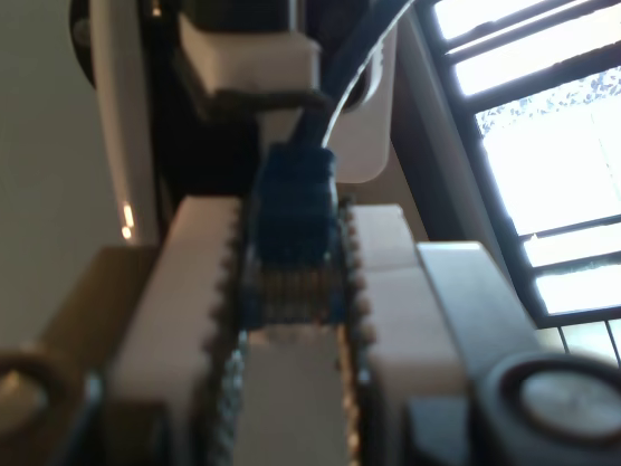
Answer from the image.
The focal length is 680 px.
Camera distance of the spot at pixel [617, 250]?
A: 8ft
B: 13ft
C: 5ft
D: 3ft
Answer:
A
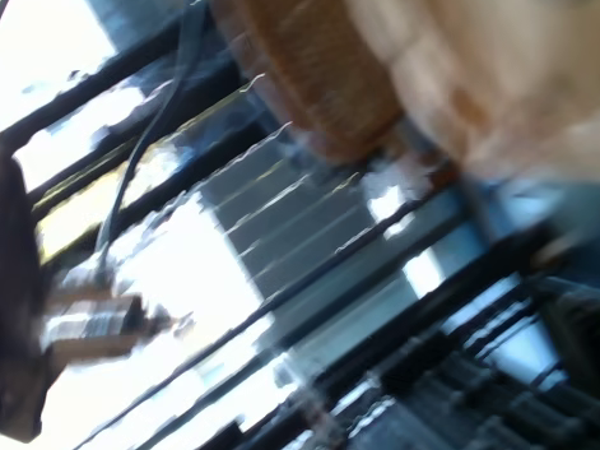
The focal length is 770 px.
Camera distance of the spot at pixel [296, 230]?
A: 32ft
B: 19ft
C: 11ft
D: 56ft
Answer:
C
